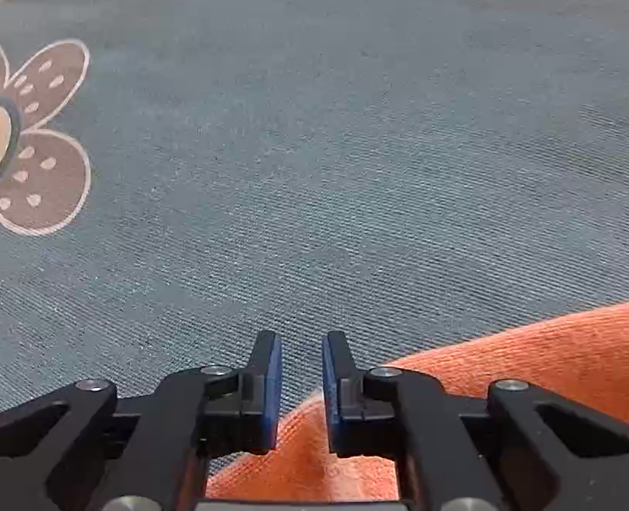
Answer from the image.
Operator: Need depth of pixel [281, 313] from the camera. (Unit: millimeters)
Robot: About 207 millimeters.
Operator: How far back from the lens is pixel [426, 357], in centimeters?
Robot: About 18.2 centimeters.
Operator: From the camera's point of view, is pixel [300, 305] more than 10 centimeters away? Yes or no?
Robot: Yes.
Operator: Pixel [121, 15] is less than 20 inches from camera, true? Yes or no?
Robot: Yes.
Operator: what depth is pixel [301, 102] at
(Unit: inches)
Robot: About 9.6 inches.
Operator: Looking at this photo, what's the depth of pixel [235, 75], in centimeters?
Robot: About 25.7 centimeters.
